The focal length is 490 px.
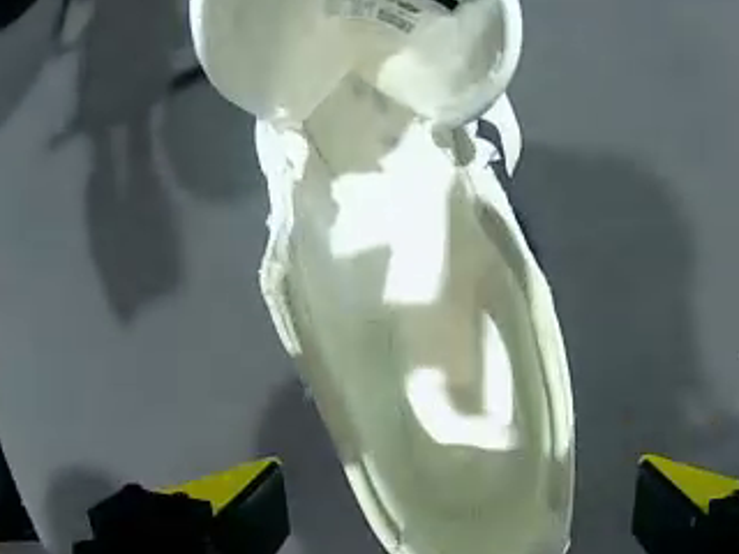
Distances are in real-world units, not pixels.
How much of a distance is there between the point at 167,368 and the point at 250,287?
0.068 metres

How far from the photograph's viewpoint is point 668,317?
0.207m

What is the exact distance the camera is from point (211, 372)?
0.246 m

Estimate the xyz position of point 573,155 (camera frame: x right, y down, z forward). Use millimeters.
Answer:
(97, -60, 217)

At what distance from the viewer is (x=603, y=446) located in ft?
0.693

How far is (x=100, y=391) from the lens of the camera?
260mm

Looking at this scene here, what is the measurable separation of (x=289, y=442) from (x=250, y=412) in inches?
1.00

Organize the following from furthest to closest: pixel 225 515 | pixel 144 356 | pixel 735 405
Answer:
1. pixel 144 356
2. pixel 735 405
3. pixel 225 515

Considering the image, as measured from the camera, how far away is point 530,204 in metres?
0.220

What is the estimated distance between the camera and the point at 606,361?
0.696 feet

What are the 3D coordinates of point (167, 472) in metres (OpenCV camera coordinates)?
(-0.121, 0.109, 0.251)

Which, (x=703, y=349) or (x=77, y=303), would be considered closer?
(x=703, y=349)

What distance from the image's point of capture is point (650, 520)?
88 mm

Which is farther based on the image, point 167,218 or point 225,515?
point 167,218

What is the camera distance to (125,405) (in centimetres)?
25.6

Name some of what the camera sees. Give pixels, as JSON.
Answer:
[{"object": "shoe", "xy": [402, 292]}]

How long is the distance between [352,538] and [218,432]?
0.090 m

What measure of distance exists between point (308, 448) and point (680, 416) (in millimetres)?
191
